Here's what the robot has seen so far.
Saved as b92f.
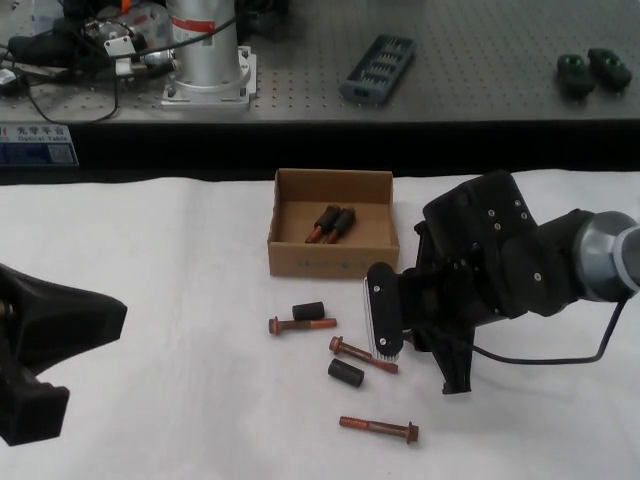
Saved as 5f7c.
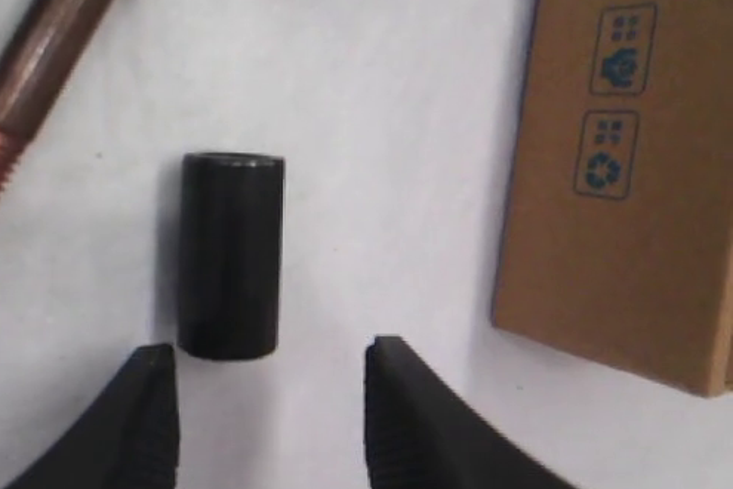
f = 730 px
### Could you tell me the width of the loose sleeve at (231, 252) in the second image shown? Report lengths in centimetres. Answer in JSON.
{"answer_cm": 1.8}

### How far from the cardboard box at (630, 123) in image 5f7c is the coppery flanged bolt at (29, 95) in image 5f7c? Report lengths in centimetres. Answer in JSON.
{"answer_cm": 11.9}

